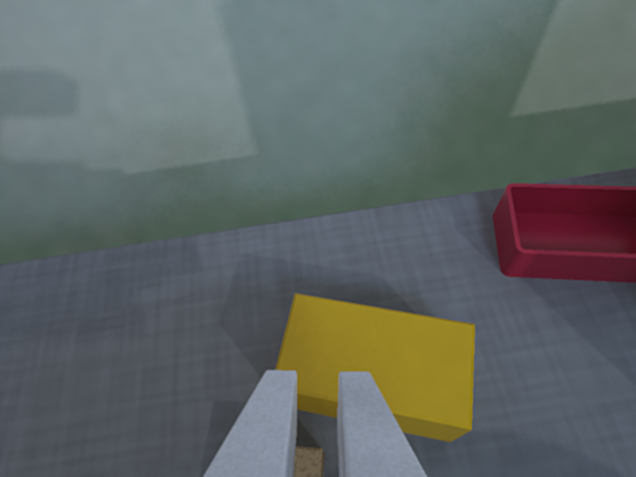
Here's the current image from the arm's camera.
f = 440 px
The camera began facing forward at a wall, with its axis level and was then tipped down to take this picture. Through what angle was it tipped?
59°.
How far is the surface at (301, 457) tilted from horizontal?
0°.
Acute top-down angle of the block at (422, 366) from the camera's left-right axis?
12°.
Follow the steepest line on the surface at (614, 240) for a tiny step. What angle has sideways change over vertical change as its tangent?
90°.
